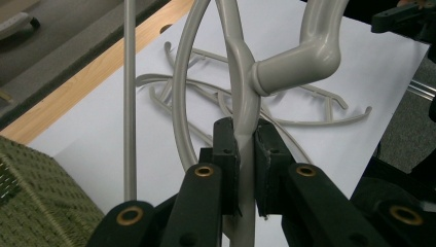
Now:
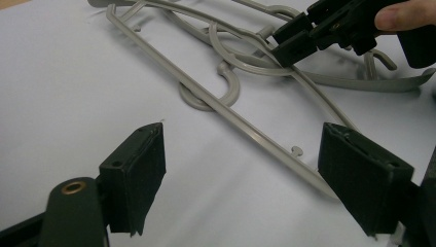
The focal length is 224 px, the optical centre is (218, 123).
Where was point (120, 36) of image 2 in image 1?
[160, 107]
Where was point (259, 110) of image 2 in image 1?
hidden
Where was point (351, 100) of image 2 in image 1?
[315, 136]
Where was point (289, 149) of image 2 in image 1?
hidden
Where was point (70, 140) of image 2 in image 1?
[151, 187]
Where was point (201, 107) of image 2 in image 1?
hidden
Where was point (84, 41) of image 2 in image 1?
[139, 115]
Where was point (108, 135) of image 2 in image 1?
[171, 181]
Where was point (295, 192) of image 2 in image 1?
hidden
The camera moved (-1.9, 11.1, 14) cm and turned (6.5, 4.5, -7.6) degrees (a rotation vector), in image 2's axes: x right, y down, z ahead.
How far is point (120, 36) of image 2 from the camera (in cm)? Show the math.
Same point in image 1: (160, 107)
Lens distortion: small
With the camera's turn undone = (160, 107) rotated by (-6.5, -4.5, 7.6) degrees = (142, 123)
Parallax in y = 123 - 36 = 87 px
Pixels from centre = 123 - 123 = 0 px
Depth = (focal length * move down - pixels from centre * move ahead) / parallax = (224 * 11.1 - 0 * 14) / 87 = (2486.4 - 0) / 87 = 2486.4 / 87 = 28.6 cm
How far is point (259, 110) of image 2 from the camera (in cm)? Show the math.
Same point in image 1: hidden, so can't triangulate
Depth: about 22.9 cm
